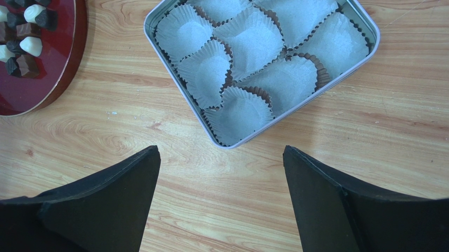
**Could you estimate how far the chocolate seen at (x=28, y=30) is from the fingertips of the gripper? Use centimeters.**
42.3 cm.

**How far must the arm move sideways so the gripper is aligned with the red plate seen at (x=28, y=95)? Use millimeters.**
340 mm left.

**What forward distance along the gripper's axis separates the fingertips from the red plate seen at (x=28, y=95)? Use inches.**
8.3 in.

